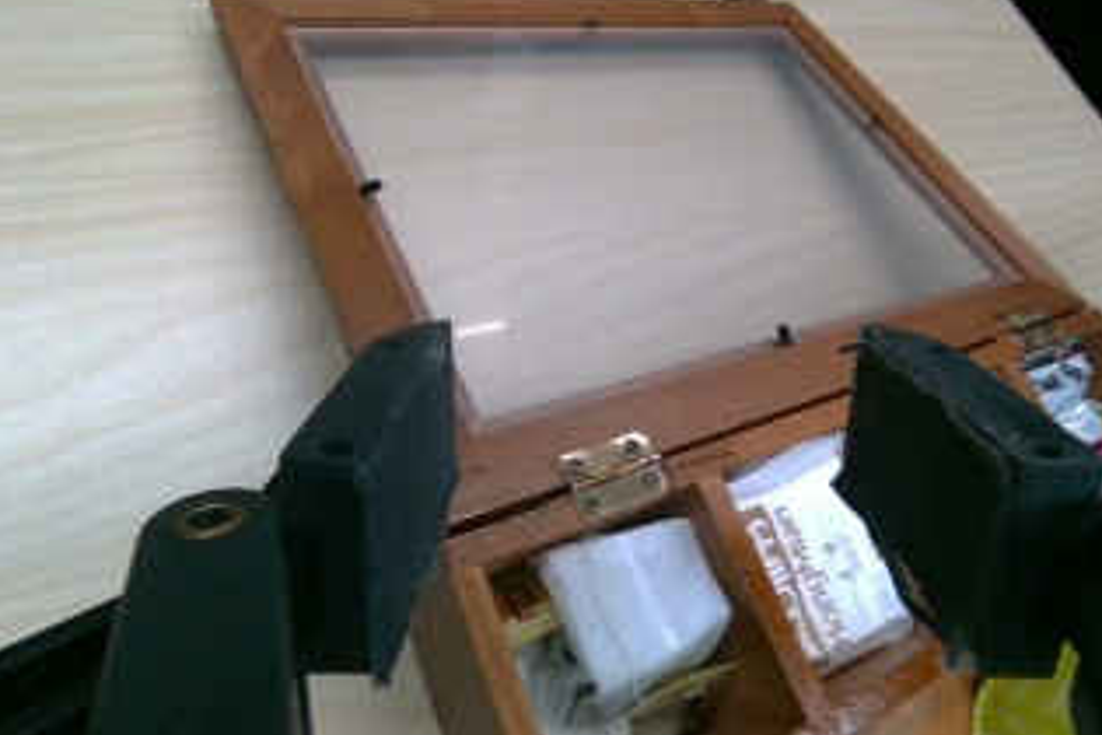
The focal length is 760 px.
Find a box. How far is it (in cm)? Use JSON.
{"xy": [610, 176], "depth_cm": 28.6}
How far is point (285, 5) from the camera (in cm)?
24.3
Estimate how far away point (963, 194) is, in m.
0.303
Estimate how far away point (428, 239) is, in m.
0.241
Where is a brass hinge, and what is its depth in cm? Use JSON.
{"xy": [613, 474], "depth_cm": 17.1}
